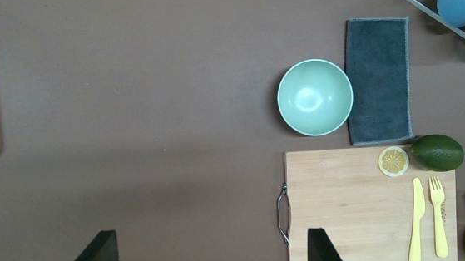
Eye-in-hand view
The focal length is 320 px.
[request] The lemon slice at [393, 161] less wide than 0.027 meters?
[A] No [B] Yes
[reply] [A]
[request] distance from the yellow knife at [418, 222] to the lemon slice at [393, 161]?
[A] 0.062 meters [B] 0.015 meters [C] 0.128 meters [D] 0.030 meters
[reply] [C]
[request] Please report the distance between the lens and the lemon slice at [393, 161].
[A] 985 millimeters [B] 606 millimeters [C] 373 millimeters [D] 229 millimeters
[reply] [B]
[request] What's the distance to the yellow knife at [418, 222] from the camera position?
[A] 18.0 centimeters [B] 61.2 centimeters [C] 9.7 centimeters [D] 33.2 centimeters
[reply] [B]
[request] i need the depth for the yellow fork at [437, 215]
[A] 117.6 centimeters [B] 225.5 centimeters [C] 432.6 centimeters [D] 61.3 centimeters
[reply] [D]
